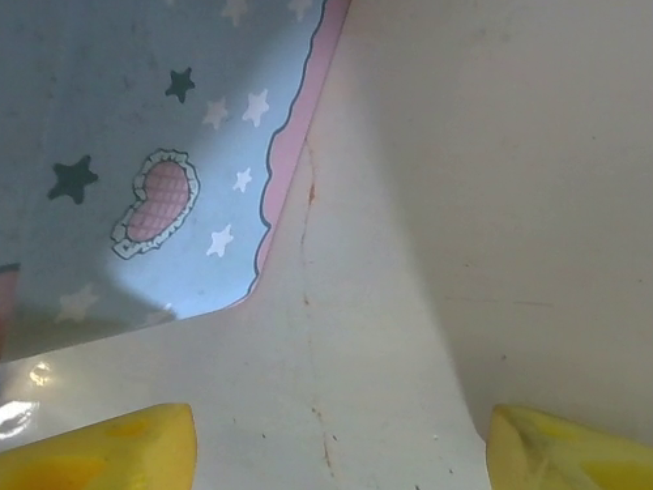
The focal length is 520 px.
Question: depth from camera for the pale table @ <547, 195>
Answer: About 0.087 meters.

Question: Identify whichever of the point at <139, 153> and the point at <248, 407> lies farther from the camera.
Answer: The farther one is the point at <248, 407>.

Question: Estimate the camera's range to the point at <442, 33>.
Answer: The camera is 0.093 meters from the point at <442, 33>.

